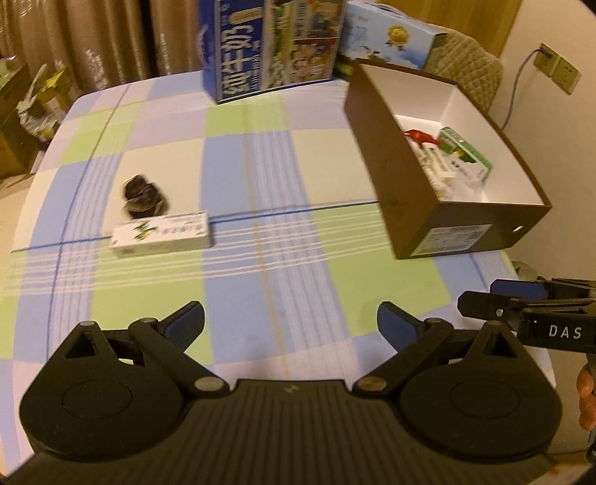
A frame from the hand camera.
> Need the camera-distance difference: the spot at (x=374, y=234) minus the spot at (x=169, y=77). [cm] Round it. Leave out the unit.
-18
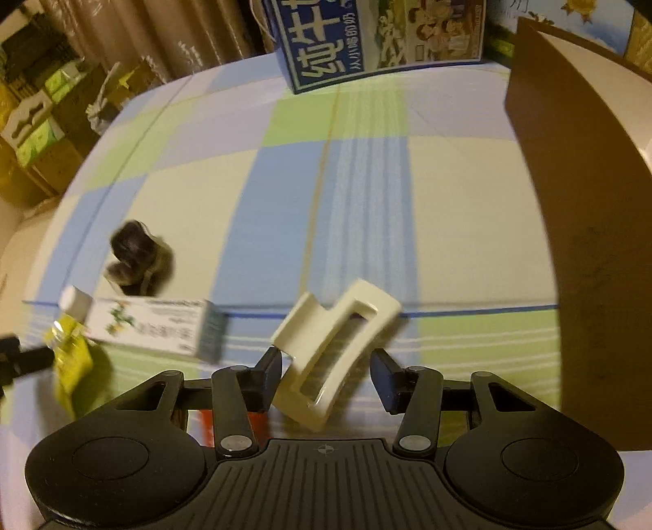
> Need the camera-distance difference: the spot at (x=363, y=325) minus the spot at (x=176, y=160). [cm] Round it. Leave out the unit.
-14
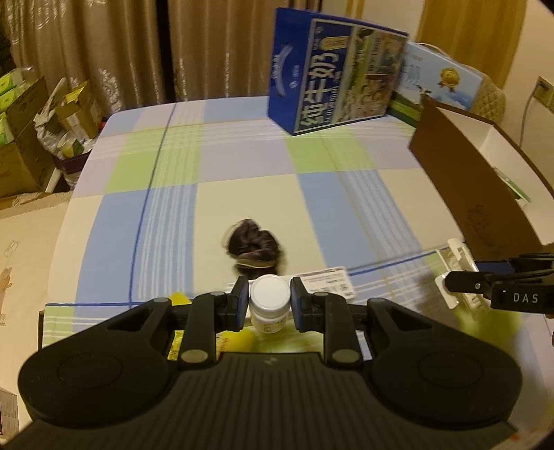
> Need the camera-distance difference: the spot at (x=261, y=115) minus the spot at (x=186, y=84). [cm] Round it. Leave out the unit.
-73
